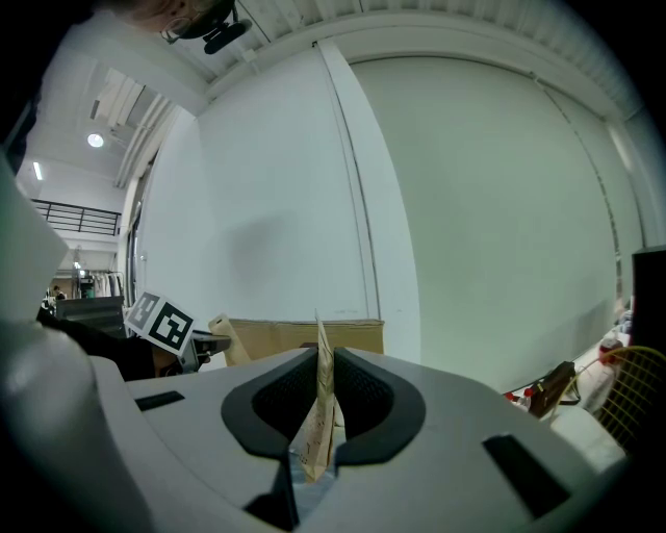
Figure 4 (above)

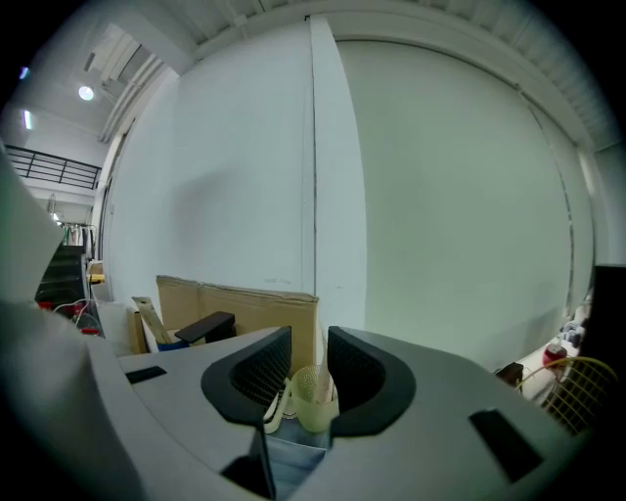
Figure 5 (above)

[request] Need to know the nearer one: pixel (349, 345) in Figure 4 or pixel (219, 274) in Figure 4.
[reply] Pixel (349, 345) in Figure 4
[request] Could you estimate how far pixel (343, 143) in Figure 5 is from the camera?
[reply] 26.0 cm
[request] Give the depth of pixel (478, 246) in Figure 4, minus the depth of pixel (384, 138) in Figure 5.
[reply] 7.0 cm
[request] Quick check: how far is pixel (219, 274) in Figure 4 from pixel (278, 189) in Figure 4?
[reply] 40.9 cm
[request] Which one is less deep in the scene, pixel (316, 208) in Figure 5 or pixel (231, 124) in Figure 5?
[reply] Pixel (316, 208) in Figure 5
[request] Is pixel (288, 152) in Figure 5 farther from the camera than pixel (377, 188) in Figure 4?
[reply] No
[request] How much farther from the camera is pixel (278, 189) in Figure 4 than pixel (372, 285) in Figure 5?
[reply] 14.2 cm
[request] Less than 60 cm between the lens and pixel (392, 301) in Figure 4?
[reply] Yes
